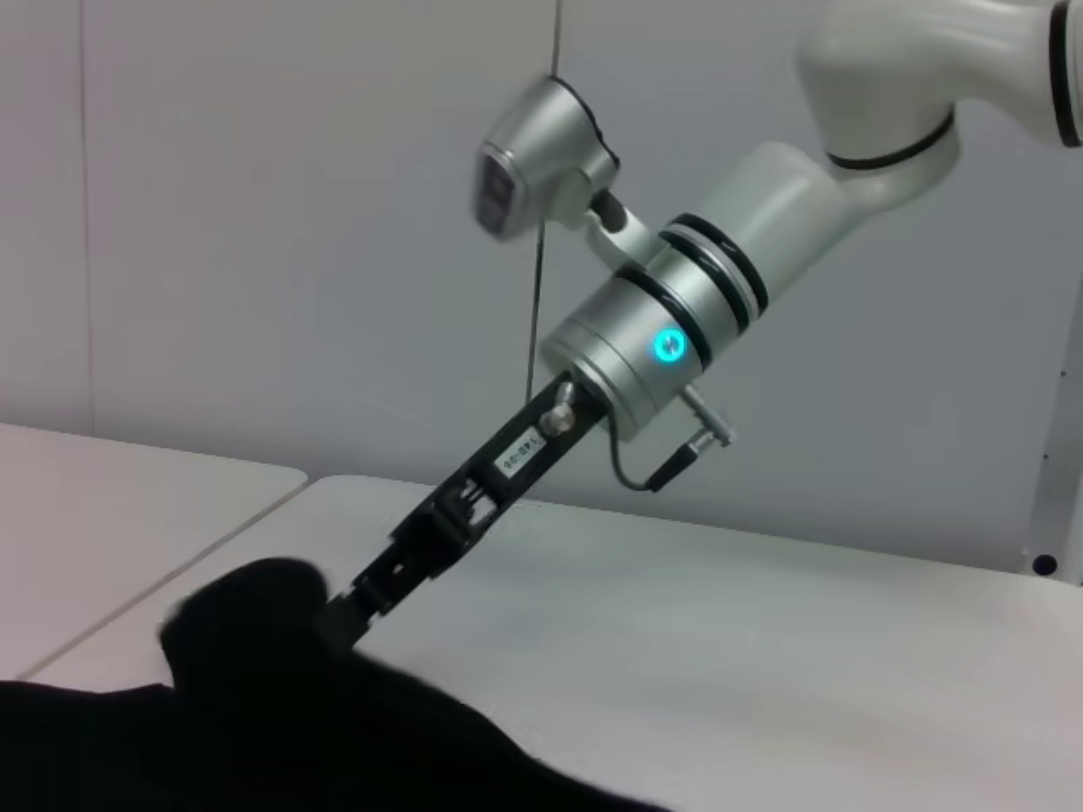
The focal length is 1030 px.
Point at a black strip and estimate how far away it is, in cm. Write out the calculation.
Position in the image: (633, 274)
Endpoints: (626, 265), (711, 355)
Size in the image = √((711 - 626)² + (355 - 265)²) = 124 px
Real size ≈ 5.7 cm
Depth = focal length · real size / size in the image = 1030 · 5.7 / 124 = 47.3 cm
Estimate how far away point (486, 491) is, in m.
0.456
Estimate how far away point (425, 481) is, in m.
0.857
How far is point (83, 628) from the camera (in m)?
0.558
